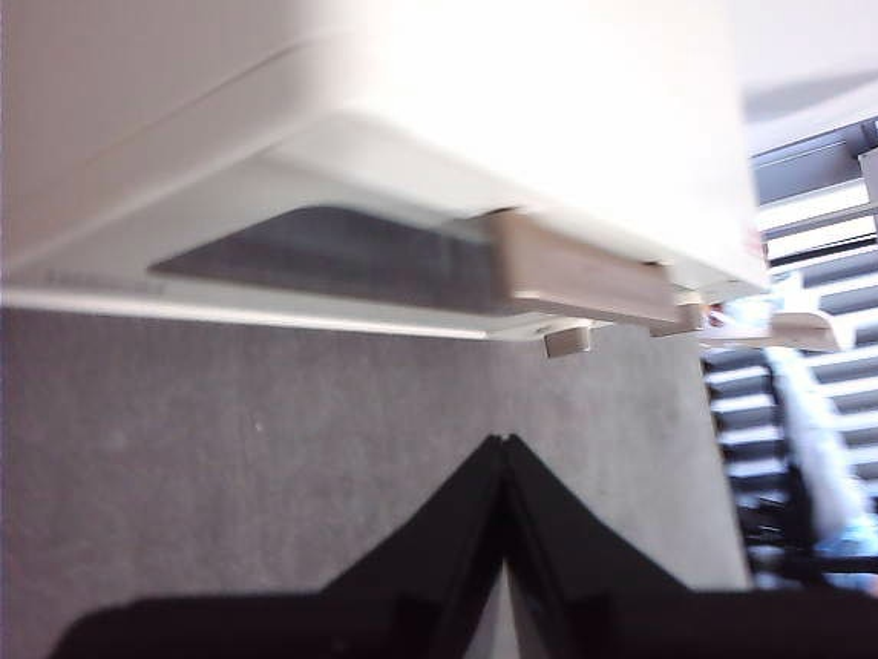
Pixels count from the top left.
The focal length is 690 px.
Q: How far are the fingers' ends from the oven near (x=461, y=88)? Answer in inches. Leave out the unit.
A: 3.6
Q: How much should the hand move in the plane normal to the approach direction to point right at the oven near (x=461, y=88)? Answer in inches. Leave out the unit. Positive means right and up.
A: [-0.4, 2.5]
